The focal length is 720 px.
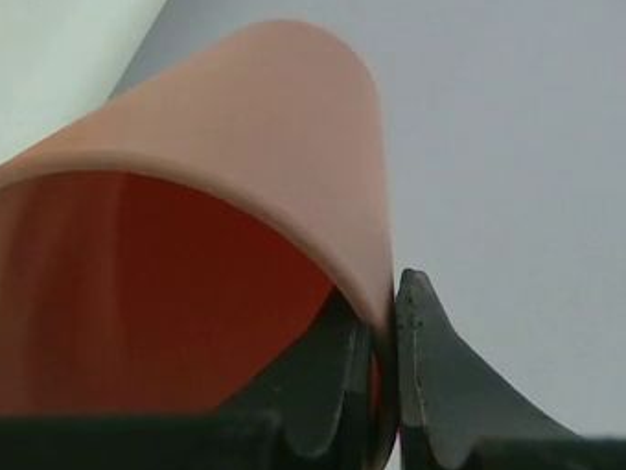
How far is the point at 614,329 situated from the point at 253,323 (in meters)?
0.600

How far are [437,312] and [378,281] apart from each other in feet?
0.047

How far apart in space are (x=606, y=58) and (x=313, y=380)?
685 millimetres

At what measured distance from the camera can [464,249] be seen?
0.702 metres

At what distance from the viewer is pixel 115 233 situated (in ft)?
0.576

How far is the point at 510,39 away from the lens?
683 mm

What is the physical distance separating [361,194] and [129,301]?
2.65 inches

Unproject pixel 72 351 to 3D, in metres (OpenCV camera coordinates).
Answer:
(-0.049, 0.024, 0.156)

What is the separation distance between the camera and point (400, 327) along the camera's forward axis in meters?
0.102

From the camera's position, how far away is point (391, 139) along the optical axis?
27.69 inches

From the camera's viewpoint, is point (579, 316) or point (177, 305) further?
point (579, 316)

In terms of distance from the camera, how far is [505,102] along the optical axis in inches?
27.09

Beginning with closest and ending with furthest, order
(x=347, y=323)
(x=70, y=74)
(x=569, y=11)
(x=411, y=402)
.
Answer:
(x=411, y=402)
(x=347, y=323)
(x=70, y=74)
(x=569, y=11)

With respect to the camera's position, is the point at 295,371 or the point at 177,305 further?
the point at 177,305

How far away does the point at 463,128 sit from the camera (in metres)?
0.695

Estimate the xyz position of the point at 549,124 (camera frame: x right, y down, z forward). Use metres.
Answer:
(0.233, -0.108, 0.685)

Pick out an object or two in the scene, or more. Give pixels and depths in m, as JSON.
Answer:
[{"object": "round pink plastic cup", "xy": [203, 172], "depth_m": 0.103}]

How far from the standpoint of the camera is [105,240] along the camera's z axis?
17.3 cm
